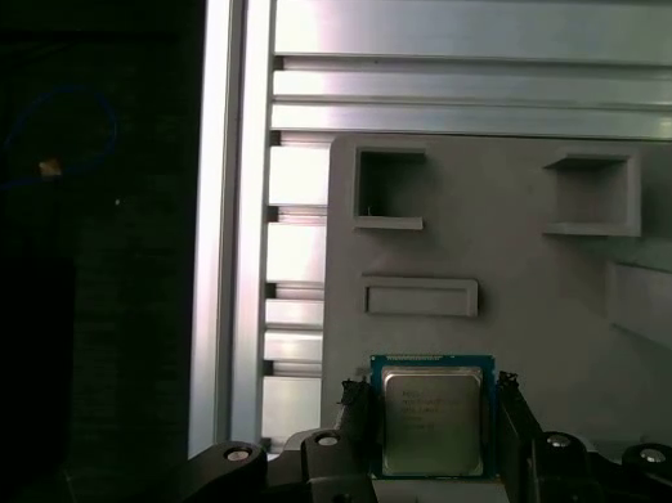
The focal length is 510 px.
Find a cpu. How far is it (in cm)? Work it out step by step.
Location: (431, 429)
Edges: (433, 355), (433, 479)
Size in pixels = 479 - 355 = 124 px
Real size ≈ 3.5 cm
Distance from the camera = focal length * real size / size in pixels = 510 * 3.5 / 124 = 14.4 cm
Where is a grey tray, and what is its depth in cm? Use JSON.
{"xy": [570, 313], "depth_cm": 25.6}
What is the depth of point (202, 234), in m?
0.26
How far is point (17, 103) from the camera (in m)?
1.15
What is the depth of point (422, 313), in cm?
24.7
